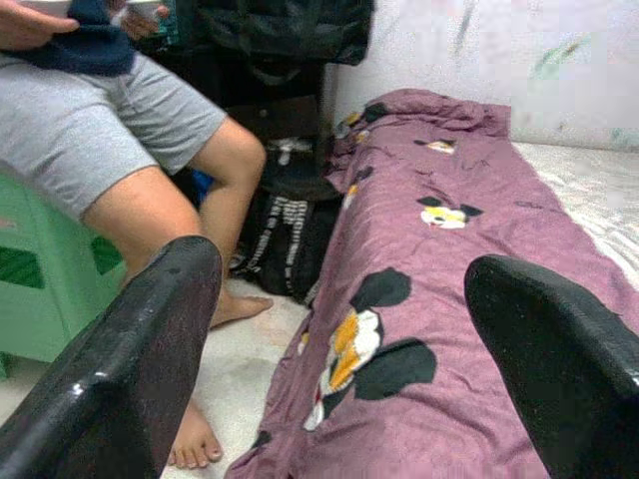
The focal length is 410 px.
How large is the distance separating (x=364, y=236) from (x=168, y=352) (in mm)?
707

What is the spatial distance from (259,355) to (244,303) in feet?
0.492

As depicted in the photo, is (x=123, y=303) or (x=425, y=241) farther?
(x=425, y=241)

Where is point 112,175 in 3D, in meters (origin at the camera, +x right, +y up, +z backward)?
(-0.304, 0.092, -0.588)

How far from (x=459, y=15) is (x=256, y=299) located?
3.705 feet

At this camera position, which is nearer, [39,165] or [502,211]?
[39,165]

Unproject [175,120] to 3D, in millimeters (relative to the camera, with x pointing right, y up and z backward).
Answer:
(-301, 244, -833)

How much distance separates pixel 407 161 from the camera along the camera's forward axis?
1086mm

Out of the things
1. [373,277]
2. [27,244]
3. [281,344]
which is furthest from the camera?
[281,344]

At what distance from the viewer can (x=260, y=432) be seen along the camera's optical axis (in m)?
0.847

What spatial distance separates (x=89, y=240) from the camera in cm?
78.0

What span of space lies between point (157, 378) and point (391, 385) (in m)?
0.416

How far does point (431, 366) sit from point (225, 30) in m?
0.948

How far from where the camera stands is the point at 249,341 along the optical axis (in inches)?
42.39

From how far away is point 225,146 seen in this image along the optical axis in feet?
2.950

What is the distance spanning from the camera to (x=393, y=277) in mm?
618

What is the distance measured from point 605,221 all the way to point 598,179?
33.8 cm

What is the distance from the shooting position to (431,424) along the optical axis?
38.8 centimetres

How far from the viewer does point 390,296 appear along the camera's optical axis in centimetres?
58.5

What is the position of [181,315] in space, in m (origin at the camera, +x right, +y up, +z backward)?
(-0.026, -0.014, -0.075)

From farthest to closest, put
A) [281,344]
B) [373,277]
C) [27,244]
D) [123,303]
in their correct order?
[281,344] > [27,244] > [373,277] > [123,303]

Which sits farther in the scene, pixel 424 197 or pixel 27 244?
pixel 424 197

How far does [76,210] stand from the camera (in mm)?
590
